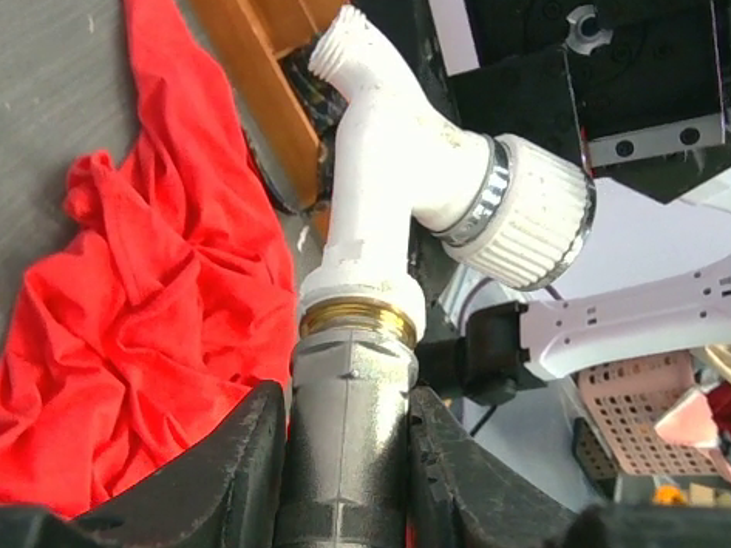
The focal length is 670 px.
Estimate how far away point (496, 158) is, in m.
0.167
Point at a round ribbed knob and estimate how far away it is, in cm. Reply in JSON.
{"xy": [526, 246], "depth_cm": 17.4}
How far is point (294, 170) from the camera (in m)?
0.616
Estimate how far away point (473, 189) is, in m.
0.167
